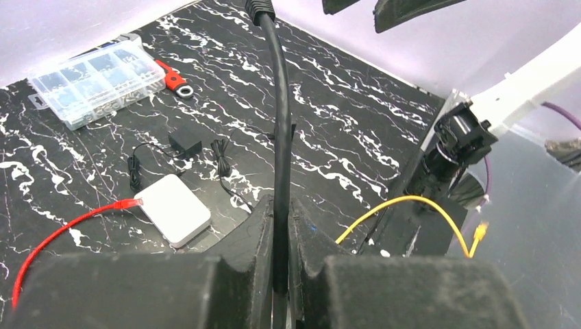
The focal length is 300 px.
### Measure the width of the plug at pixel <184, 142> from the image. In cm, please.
I'd put it at 5.6 centimeters.

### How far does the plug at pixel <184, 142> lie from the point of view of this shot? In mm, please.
It's about 513 millimeters away.

